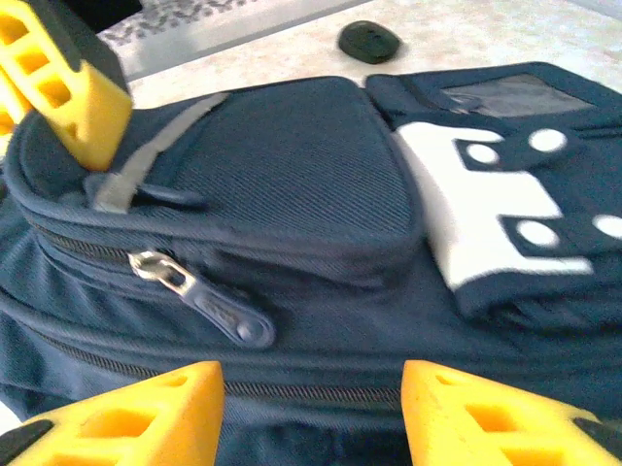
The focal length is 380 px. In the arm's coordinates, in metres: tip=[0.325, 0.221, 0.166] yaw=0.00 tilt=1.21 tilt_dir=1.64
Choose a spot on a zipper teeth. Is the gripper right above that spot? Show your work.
Zipper teeth: pixel (387, 397)
Spot straight below the gripper: (338, 433)
Offset right in the image ≈ 0.017 m
Offset up in the image ≈ 0.008 m
Image right, in the arm's axes = (cos(yaw), sin(yaw)) = (cos(0.00), sin(0.00)) = (1.000, 0.000)
Image up, in the arm's axes = (-sin(yaw), cos(yaw)) = (0.000, 1.000)
Move = offset right × image right + offset up × image up = 0.017 × (1.000, 0.000) + 0.008 × (0.000, 1.000) = (0.017, 0.008) m
Target = tip + move = (0.325, 0.221) + (0.017, 0.008) = (0.342, 0.229) m
Distance to move = √(0.017² + 0.008²) = 0.019 m
Lined up (within 0.02 m)? 0.019 < 0.02, so yes
